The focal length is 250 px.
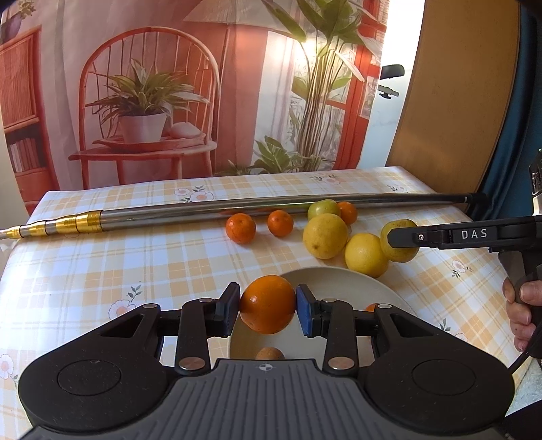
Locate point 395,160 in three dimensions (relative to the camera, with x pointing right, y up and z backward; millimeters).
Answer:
(399, 212, -689)

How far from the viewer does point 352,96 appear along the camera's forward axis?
0.692 metres

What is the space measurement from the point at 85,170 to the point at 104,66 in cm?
32.1

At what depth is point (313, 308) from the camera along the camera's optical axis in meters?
0.109

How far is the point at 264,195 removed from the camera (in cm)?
43.1

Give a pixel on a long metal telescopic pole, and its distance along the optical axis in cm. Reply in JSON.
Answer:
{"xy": [236, 206], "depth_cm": 34.8}

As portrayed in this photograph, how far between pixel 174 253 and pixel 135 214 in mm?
80

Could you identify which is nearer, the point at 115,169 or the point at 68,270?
the point at 68,270

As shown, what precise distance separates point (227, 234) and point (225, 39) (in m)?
0.536

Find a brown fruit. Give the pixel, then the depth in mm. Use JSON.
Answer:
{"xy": [270, 354], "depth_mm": 184}

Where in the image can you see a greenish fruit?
[323, 208]

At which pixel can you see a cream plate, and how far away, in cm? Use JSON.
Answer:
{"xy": [342, 281], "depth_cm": 26.7}

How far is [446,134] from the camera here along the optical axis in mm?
547

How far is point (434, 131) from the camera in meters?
0.568

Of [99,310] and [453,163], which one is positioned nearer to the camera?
[99,310]

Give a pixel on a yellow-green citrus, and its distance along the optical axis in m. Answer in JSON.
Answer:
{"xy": [402, 255], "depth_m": 0.227}

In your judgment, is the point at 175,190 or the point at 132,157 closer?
the point at 175,190

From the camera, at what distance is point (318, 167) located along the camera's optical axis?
820mm

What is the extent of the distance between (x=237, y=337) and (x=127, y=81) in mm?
666

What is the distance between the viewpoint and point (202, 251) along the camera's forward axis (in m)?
0.304

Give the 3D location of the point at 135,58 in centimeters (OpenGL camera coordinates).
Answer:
(-33.4, 43.7, -47.7)

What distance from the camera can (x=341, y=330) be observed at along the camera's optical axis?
79mm
